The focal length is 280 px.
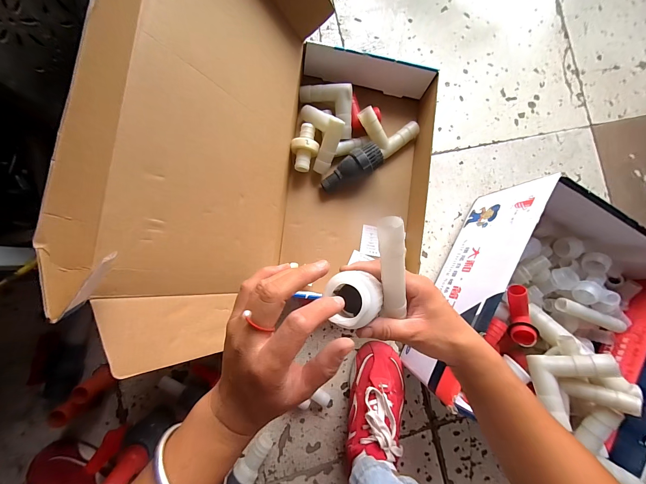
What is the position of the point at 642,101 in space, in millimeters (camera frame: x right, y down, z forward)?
(717, -316, 636)

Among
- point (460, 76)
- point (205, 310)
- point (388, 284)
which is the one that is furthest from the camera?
point (460, 76)

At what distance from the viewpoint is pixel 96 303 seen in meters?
0.23

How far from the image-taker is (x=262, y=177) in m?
0.40

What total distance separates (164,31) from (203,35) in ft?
0.16

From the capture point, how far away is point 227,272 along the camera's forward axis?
35.2 centimetres

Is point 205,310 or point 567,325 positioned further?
point 567,325

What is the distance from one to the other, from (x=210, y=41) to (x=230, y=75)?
0.118 ft

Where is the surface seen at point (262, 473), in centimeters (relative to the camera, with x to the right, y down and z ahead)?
(-10.5, 39.8, 48.8)

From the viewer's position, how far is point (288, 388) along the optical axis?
21.1 cm

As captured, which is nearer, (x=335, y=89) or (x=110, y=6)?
(x=110, y=6)

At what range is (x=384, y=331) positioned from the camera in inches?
10.45

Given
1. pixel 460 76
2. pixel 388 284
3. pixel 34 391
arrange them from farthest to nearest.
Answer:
1. pixel 460 76
2. pixel 34 391
3. pixel 388 284

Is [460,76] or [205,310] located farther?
[460,76]

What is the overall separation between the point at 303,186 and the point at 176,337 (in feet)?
1.04

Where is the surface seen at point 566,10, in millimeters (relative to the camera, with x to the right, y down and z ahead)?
(539, -513, 629)

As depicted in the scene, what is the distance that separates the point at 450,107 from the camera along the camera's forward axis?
0.57 meters

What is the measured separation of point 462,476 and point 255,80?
75.6 cm

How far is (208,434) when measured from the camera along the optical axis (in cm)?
22.1

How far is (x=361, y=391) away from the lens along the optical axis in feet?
1.54

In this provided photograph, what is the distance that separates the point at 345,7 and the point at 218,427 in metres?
0.70

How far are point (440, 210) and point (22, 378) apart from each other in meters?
0.75

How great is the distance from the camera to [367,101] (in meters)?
0.56
